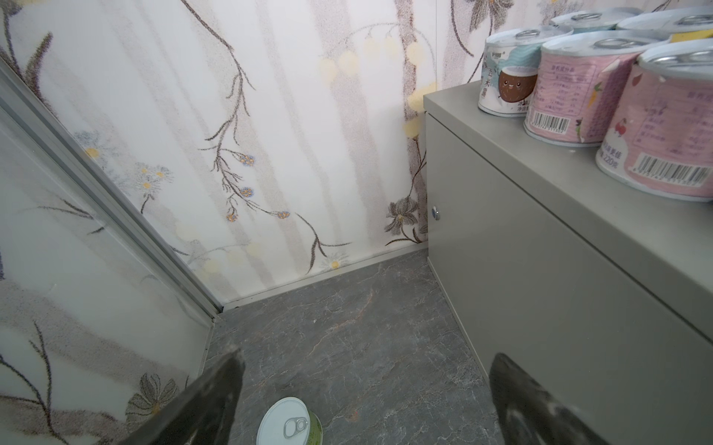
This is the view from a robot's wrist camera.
The camera is separated from the green-labelled can at (289, 422) by 35 cm.
Straight-line distance, the spot at (459, 147) to the green-labelled can at (289, 422): 41 cm.
Between the spot at (222, 279) and the spot at (445, 72), the one lying at greater depth is the spot at (222, 279).
The front-to-back separation from the spot at (602, 391) back to the spot at (247, 71) is 21 cm.
By my estimate, the spot at (459, 147) is 30 cm from the camera.
The spot at (602, 391) and the spot at (445, 72) are 47 cm apart.
Relative to the camera, the spot at (495, 60) sits at a depth of 25 cm.
